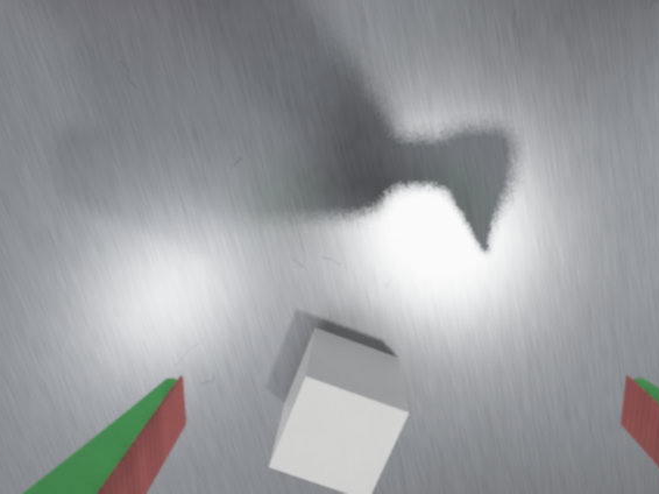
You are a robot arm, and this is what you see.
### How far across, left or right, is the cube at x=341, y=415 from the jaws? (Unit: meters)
Left: 0.015 meters.

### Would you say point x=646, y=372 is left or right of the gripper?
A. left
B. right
B

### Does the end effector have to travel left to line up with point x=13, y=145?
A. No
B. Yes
B

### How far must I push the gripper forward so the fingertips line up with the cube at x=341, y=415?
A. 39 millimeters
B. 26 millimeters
A

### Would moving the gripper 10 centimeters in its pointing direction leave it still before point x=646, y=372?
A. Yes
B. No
B

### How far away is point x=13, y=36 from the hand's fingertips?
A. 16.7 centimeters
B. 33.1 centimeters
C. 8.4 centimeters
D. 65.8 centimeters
A

